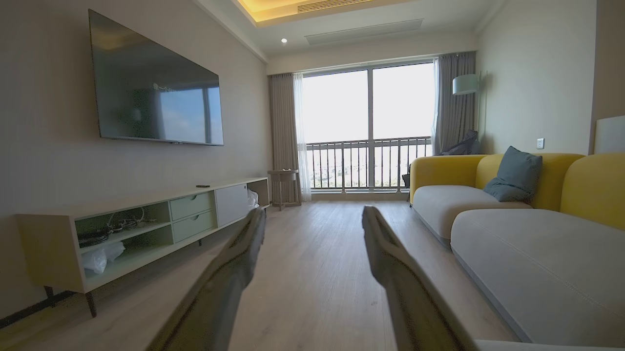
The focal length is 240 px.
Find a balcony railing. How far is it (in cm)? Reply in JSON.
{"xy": [342, 160], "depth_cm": 365.5}
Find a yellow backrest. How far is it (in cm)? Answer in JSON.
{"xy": [556, 161], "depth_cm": 131.4}
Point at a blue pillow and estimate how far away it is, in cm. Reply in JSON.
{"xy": [513, 185], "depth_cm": 154.4}
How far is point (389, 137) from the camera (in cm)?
345.6
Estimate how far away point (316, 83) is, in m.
3.655
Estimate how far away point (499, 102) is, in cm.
246.1
